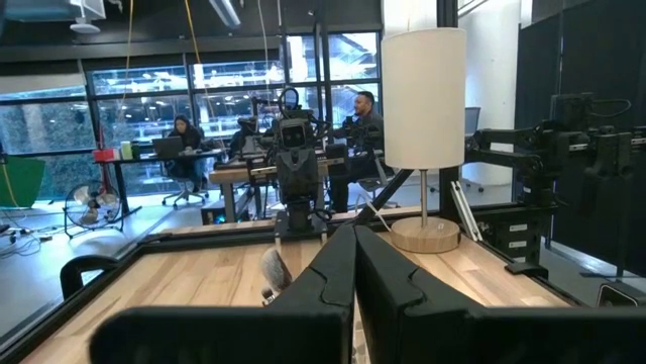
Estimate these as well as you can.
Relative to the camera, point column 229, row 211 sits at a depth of 2.218 m.
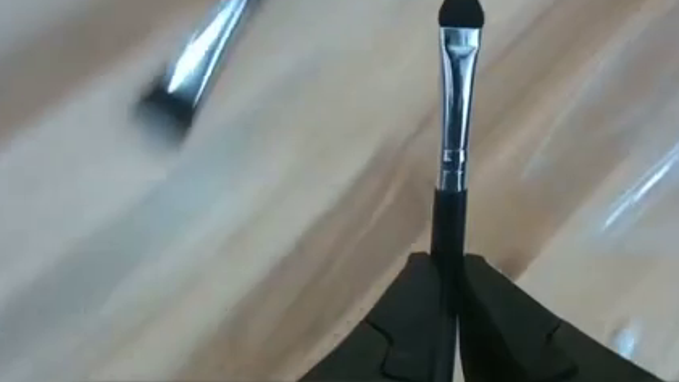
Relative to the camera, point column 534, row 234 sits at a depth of 0.230 m.
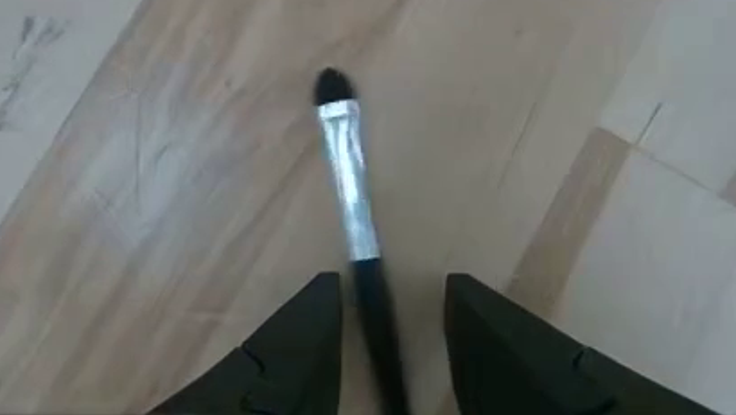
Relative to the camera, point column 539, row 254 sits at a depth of 0.113 m.
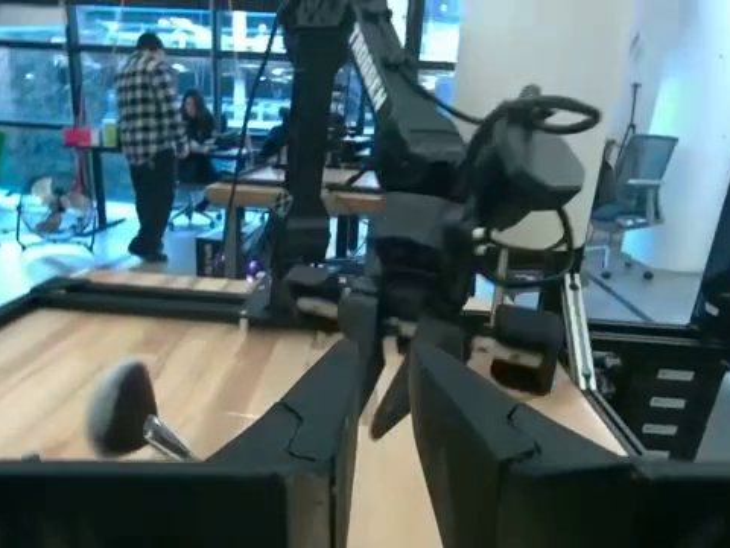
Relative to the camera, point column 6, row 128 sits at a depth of 4.215 m.
